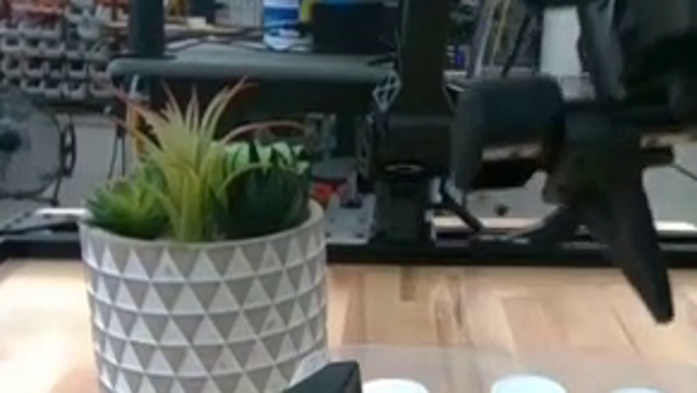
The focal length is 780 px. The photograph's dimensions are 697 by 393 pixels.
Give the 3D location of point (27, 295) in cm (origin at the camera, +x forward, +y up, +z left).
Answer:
(71.9, -8.7, 26.8)

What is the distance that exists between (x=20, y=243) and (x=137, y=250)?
452 millimetres

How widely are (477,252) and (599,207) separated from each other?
1.649 feet

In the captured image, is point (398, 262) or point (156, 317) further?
point (398, 262)

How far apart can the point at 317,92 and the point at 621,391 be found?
747mm

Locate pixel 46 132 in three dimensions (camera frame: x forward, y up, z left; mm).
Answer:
(4211, 297, 1449)

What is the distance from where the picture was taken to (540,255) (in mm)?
804

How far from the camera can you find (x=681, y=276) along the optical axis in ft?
2.49

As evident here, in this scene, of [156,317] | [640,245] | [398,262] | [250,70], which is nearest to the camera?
[640,245]

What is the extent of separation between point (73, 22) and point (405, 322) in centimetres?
396.8

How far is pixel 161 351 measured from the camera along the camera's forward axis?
17.11 inches

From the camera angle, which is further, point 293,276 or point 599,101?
point 293,276

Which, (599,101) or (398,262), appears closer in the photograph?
(599,101)

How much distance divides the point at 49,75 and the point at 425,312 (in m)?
4.00

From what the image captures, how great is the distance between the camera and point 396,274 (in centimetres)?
76.6

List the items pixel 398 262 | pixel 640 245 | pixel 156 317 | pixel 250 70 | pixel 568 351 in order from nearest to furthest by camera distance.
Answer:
pixel 640 245
pixel 156 317
pixel 568 351
pixel 398 262
pixel 250 70

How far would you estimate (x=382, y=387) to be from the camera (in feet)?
1.19

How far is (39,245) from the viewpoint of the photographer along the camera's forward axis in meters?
0.83

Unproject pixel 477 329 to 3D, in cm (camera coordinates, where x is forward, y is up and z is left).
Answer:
(62.8, -11.0, -10.7)

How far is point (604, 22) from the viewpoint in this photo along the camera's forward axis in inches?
12.45

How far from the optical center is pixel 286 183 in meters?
0.46

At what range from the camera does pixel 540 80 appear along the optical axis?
0.29 m

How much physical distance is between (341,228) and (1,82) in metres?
3.91
